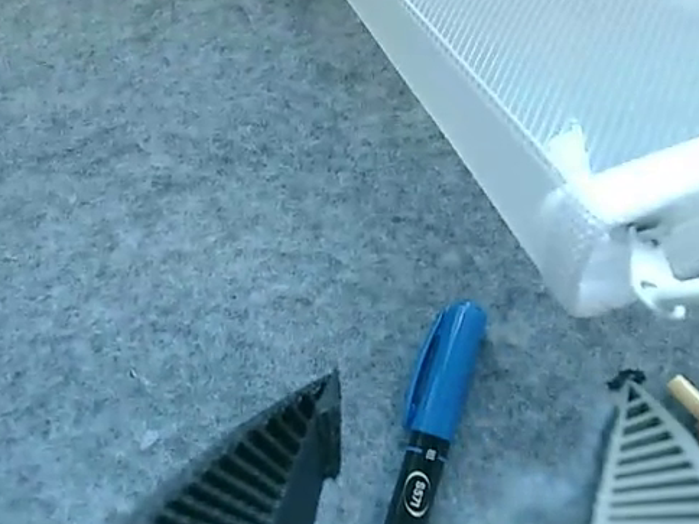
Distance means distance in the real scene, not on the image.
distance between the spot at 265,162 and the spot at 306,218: 2.7 cm
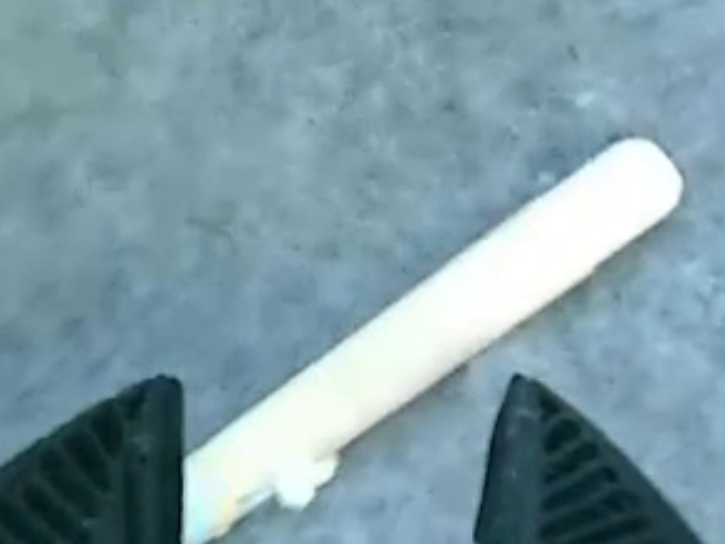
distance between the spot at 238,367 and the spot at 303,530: 2.8 cm
